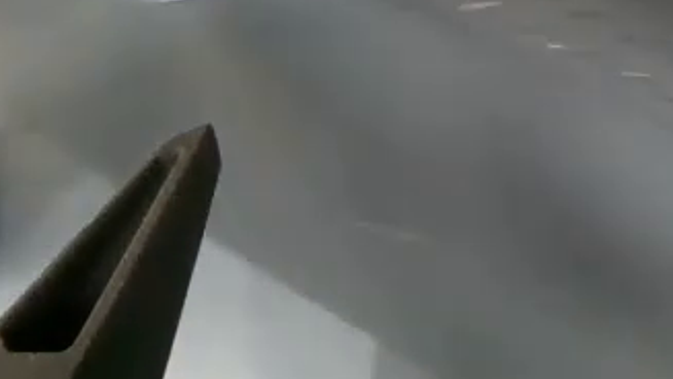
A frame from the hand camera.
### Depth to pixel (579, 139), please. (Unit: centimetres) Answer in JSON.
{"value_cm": 30.7}

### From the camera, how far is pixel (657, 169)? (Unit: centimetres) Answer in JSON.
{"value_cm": 29.6}

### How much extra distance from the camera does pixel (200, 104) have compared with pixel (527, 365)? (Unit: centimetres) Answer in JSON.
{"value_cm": 7.2}

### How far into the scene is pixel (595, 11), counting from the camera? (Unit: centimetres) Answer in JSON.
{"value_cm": 32.4}

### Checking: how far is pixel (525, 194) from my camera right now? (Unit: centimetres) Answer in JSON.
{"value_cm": 29.7}

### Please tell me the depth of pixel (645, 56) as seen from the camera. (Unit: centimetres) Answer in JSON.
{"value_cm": 31.5}

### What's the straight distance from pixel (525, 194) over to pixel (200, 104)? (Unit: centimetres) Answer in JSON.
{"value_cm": 16.0}

